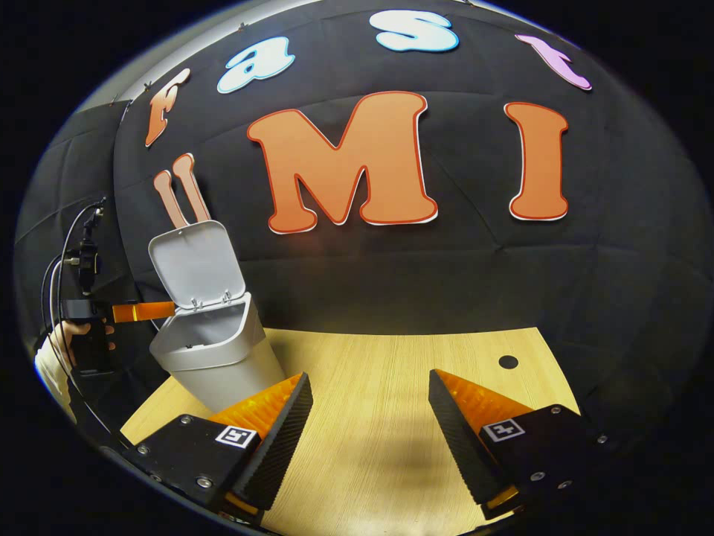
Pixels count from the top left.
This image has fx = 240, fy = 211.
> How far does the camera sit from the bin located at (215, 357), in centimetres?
About 31.2cm from the camera.
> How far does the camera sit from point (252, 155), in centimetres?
About 42.5cm from the camera.
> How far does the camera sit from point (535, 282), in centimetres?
About 46.1cm from the camera.
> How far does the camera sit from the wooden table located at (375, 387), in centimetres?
About 49.2cm from the camera.
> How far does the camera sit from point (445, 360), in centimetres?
About 54.5cm from the camera.
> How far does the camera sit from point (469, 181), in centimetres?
About 38.7cm from the camera.
